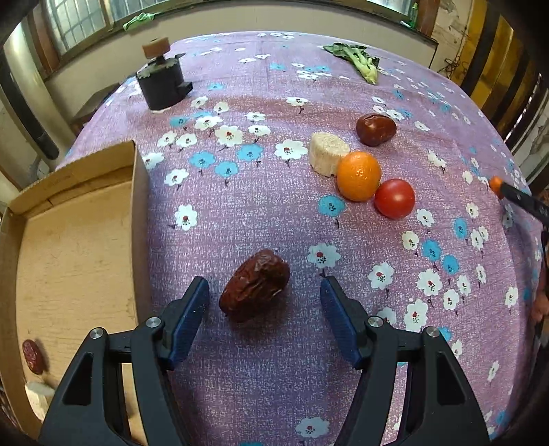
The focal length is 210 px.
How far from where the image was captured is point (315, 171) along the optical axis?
161mm

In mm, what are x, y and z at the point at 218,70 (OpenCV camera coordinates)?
(-70, -238, 258)

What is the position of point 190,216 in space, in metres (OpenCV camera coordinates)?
(-0.053, -0.006, 0.146)

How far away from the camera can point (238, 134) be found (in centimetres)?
17.9

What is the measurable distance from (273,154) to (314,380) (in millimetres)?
169

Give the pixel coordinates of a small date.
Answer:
[32, 357]

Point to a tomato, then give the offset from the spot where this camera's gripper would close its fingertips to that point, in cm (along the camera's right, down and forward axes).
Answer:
[394,197], offset (9.1, -5.4, -0.4)

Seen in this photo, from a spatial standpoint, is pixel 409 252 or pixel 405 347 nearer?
pixel 405 347

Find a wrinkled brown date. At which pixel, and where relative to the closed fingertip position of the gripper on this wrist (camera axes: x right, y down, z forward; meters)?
(255, 289), offset (-0.004, -0.003, -0.028)

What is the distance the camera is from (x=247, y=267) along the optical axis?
10.9 cm

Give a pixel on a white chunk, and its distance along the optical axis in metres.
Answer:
(328, 153), 0.143 metres

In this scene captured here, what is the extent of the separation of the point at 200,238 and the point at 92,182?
12.2 cm

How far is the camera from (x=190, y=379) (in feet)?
0.317

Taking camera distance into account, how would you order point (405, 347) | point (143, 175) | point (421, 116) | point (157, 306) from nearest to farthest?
point (405, 347) → point (157, 306) → point (143, 175) → point (421, 116)

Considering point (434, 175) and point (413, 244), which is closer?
point (413, 244)

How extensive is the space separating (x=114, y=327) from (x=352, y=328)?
142 millimetres

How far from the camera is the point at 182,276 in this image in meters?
0.127

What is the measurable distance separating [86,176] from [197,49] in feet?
1.300

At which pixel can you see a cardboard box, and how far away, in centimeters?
(138, 206), 12.2 centimeters

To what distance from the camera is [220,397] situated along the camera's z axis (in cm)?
9.2

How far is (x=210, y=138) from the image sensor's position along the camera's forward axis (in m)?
0.181

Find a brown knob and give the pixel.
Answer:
[156, 48]

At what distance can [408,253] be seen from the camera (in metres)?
0.130
